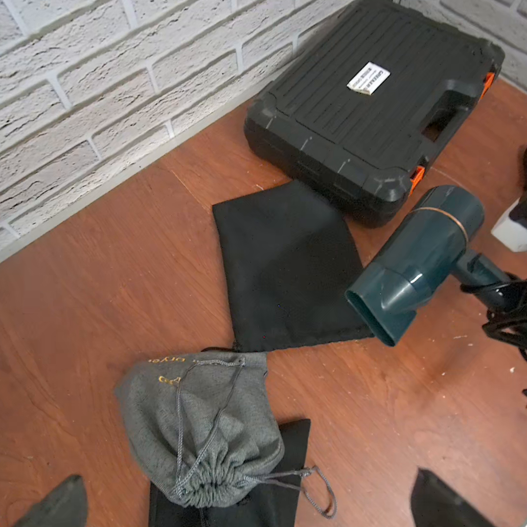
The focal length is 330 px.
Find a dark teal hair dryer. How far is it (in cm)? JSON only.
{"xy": [415, 258], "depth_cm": 32.2}
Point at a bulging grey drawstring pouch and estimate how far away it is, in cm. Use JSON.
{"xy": [196, 425], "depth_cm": 28.2}
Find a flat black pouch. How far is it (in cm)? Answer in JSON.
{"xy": [283, 267], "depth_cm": 49.5}
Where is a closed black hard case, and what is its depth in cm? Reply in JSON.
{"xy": [363, 109], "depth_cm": 50.5}
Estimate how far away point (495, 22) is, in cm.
59.0
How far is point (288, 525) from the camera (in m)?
0.362
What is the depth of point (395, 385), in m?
0.440
